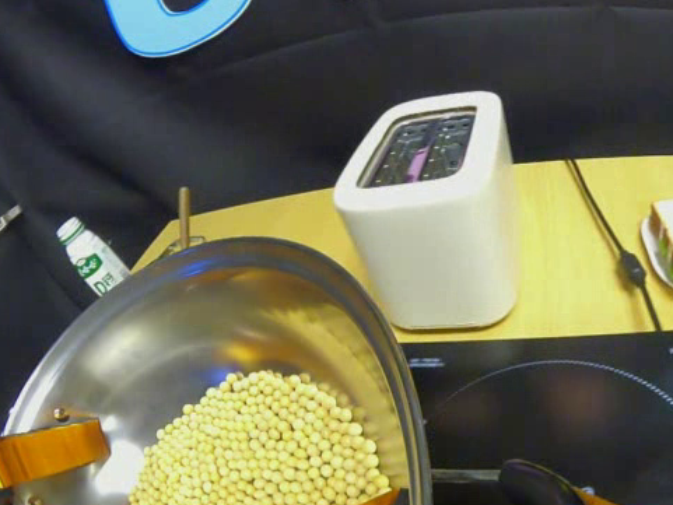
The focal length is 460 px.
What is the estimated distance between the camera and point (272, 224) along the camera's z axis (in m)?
0.70

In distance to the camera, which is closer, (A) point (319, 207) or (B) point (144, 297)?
(B) point (144, 297)

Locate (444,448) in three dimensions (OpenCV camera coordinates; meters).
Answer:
(0.061, 0.138, 0.248)

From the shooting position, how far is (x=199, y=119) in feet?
2.50

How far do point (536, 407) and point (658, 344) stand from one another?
0.10m

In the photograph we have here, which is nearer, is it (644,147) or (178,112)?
(644,147)

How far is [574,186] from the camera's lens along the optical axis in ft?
1.58

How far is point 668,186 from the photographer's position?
41.4 cm

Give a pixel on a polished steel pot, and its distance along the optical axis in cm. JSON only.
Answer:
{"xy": [144, 375], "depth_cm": 23.6}

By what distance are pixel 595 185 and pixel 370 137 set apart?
28.2cm

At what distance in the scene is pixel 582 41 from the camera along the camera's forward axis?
0.52 metres

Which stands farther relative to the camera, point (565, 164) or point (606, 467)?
point (565, 164)

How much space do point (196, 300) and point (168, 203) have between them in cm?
73.5

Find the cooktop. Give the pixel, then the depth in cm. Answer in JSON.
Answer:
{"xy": [620, 417], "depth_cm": 20.8}

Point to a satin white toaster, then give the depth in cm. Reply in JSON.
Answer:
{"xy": [433, 214], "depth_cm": 30.2}

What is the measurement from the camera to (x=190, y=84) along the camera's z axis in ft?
2.34

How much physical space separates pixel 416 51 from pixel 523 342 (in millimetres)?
522

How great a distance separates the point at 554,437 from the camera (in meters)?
0.22

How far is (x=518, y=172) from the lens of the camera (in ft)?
1.79

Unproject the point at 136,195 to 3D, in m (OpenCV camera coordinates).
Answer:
(-0.436, -0.144, 0.883)
